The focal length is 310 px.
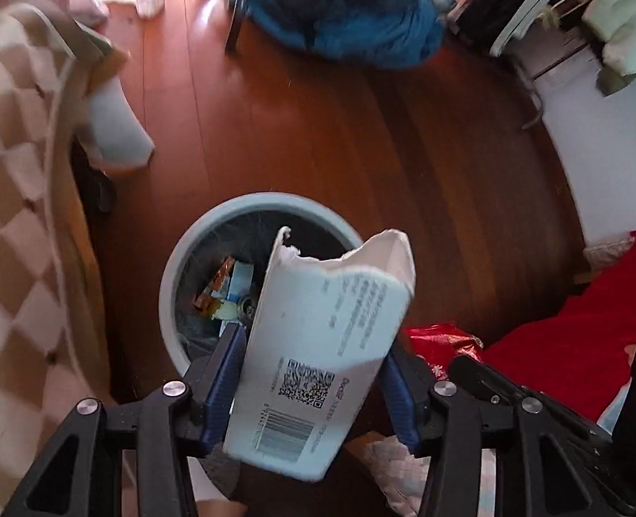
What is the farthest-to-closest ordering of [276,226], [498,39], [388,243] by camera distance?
[498,39] → [276,226] → [388,243]

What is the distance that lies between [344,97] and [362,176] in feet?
0.794

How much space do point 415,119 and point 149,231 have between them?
0.795 metres

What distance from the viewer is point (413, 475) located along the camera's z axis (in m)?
0.335

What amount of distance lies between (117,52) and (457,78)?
1202 millimetres

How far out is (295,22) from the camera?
570mm

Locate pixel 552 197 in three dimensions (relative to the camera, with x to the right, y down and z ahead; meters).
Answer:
(1.173, -0.293, 1.181)

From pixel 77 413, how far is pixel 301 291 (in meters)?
0.083

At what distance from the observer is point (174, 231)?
547mm

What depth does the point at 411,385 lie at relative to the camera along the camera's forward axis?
8.7 centimetres

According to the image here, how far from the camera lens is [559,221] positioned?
46.32 inches

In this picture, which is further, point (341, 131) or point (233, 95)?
point (341, 131)

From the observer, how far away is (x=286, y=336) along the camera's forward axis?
0.338 feet

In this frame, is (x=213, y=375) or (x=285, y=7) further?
(x=285, y=7)

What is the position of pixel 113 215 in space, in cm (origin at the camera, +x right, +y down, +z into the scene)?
(-39.8, -8.3, 50.1)

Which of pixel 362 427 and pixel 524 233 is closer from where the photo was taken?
pixel 362 427

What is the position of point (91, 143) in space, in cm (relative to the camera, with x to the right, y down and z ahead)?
(-37.3, -18.9, 37.9)

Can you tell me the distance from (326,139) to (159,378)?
0.645 m

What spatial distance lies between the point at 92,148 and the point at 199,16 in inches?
22.25

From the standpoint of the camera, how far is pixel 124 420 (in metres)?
0.067

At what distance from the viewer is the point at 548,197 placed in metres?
1.154

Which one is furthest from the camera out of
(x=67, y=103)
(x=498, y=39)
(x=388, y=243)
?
(x=498, y=39)

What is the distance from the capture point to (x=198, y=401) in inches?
3.04
